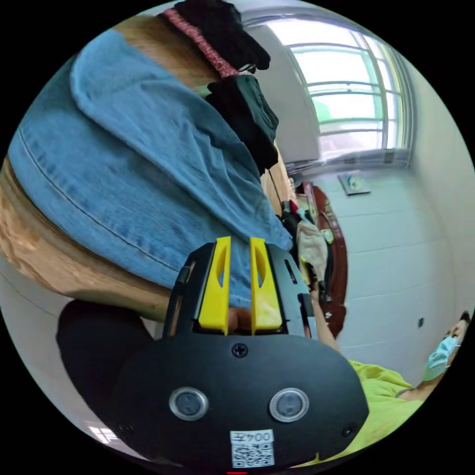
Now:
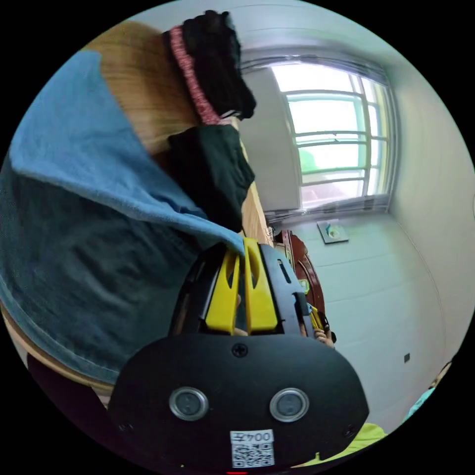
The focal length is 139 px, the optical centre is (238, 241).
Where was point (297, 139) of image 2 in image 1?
[309, 89]
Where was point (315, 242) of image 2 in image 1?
[337, 193]
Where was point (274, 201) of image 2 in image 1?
[293, 152]
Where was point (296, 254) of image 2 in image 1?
[318, 204]
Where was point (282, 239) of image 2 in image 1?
[303, 190]
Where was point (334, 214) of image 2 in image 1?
[355, 166]
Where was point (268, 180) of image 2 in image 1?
[285, 131]
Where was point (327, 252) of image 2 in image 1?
[350, 203]
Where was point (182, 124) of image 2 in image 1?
[207, 78]
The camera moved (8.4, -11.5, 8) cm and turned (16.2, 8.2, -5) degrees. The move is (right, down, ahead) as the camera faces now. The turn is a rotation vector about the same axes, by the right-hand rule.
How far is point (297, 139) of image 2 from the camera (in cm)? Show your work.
Same point in image 1: (309, 89)
Lens distortion: too large to triangulate
Depth by eye ~ 210.7 cm
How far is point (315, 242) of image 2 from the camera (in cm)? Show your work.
Same point in image 1: (337, 193)
Lens distortion: too large to triangulate
Depth by eye ~ 276.7 cm
